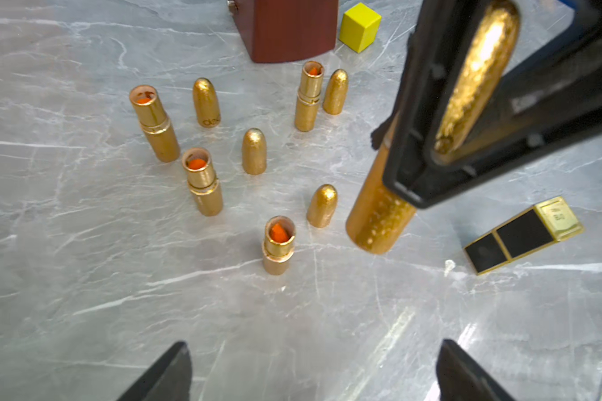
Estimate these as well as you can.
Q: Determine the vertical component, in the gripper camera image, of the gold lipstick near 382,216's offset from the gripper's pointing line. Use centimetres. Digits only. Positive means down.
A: -3.8
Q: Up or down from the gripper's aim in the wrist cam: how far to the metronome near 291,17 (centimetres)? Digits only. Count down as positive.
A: -9.3
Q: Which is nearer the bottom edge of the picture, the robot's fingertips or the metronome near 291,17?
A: the robot's fingertips
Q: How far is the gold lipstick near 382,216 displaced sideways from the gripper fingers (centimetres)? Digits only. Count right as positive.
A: +2.0
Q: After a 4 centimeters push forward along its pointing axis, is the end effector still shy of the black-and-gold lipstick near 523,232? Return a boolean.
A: true
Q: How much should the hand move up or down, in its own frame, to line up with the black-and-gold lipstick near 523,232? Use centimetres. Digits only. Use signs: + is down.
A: +2.1
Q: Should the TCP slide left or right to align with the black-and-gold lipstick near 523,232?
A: right
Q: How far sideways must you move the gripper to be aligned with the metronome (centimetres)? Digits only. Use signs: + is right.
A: -2.2
